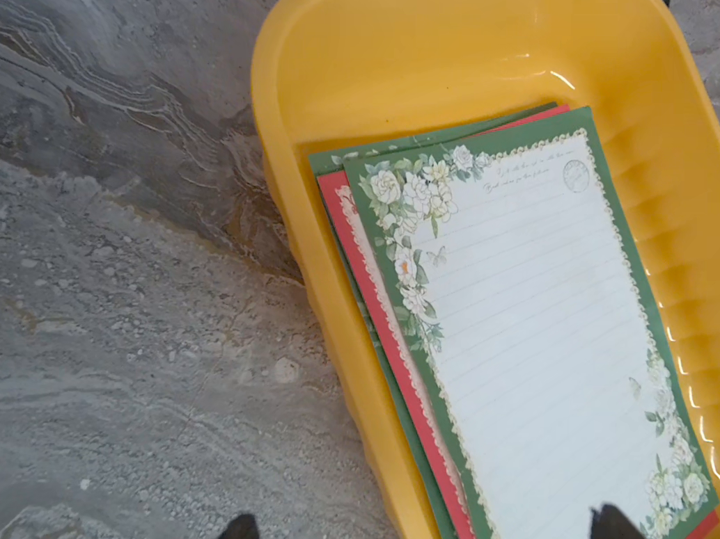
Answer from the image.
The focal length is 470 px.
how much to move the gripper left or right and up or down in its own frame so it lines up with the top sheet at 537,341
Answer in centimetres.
right: 5.5 centimetres, down: 5.1 centimetres
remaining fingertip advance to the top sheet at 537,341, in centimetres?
13.1 centimetres
